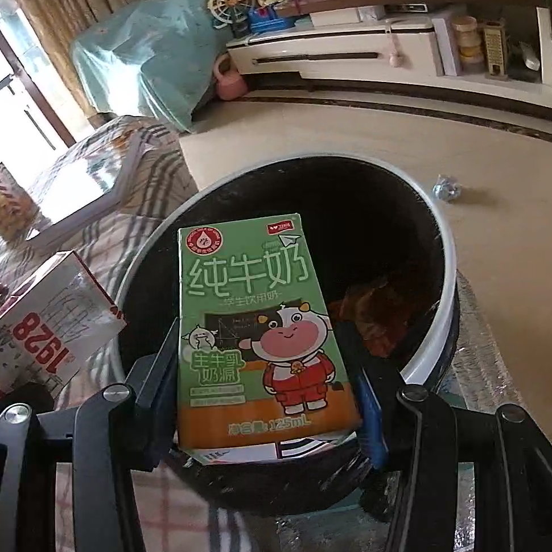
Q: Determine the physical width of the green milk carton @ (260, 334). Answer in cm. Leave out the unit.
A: 4
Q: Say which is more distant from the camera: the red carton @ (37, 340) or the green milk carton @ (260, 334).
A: red carton
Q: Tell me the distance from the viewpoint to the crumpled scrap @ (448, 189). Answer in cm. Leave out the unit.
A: 79
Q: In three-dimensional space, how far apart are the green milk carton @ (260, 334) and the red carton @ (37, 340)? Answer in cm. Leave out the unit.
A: 11
